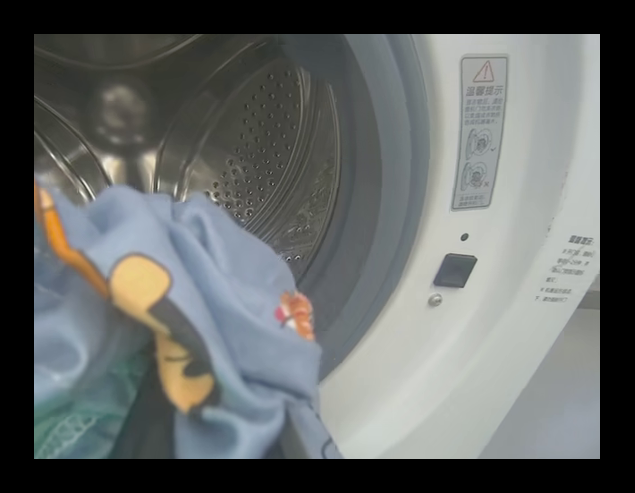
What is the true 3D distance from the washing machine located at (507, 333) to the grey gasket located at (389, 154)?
Around 0.149 m.
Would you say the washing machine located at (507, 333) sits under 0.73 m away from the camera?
Yes
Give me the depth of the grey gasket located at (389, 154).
I'd estimate 0.226 m.
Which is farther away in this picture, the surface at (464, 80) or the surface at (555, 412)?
The surface at (555, 412) is the more distant one.
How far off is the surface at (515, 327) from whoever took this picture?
Roughly 0.304 m.
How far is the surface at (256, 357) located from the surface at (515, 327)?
Just about 0.260 m.
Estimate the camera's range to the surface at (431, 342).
Looks like 0.305 m.
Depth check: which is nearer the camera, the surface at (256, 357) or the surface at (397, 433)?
That's the surface at (256, 357).
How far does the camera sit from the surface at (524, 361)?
The depth is 0.326 m.
